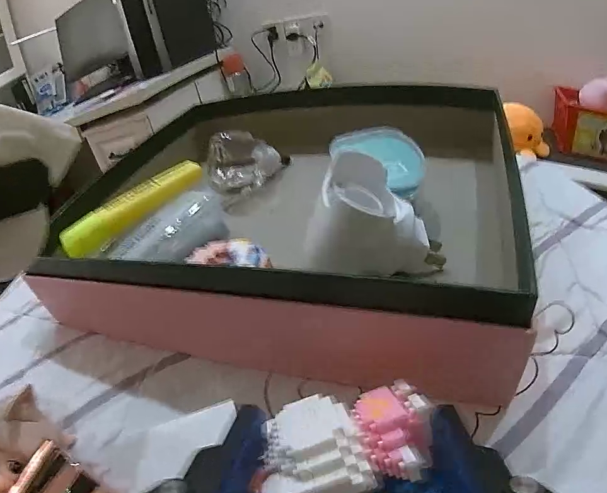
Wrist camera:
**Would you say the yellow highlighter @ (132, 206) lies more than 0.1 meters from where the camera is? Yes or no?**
yes

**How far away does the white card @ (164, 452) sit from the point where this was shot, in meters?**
It's roughly 0.122 meters from the lens.

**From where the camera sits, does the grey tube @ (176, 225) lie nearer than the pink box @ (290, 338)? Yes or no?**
no

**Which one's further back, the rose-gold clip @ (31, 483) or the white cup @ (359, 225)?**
The white cup is farther.

